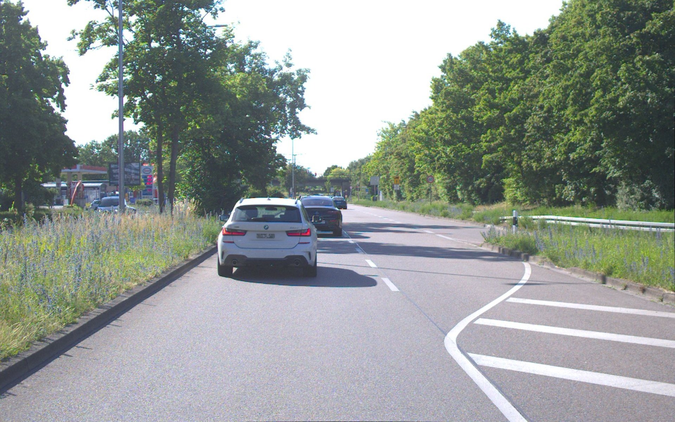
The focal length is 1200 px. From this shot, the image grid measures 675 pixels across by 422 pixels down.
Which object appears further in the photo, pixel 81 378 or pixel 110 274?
pixel 110 274

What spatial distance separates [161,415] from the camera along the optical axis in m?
8.26

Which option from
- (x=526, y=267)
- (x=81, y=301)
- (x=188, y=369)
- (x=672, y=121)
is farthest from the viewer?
(x=672, y=121)

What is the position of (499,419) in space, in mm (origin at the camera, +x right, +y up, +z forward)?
(1125, -1454, 8278)

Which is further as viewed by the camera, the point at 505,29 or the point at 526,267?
the point at 505,29

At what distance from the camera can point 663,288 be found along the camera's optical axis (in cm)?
1823

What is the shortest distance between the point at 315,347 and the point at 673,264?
915cm

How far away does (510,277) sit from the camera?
22.0 metres

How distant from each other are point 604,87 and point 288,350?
145 ft

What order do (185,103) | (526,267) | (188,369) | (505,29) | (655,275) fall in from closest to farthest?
1. (188,369)
2. (655,275)
3. (526,267)
4. (185,103)
5. (505,29)

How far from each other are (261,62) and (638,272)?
173 ft

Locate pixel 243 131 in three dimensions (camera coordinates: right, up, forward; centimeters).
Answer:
(-427, 349, 5613)

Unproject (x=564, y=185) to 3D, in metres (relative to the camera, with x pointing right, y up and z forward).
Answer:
(12.82, 1.19, 67.31)

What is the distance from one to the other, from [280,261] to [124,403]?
11978 millimetres

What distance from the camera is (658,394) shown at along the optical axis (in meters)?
9.43

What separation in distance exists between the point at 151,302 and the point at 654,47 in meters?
40.5

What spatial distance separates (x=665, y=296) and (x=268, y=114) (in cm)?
4294

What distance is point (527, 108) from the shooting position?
6960 cm

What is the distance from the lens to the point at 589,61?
61980 millimetres

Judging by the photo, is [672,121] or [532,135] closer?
[672,121]

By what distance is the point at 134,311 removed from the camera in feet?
50.2

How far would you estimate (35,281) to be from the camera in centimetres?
1486

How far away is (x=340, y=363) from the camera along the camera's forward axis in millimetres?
10911
